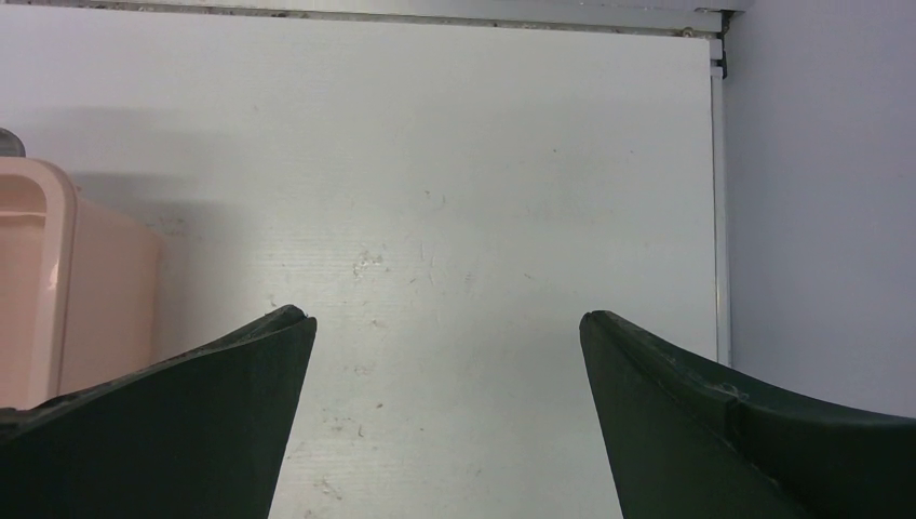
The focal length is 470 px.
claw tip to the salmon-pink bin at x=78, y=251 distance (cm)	27.9
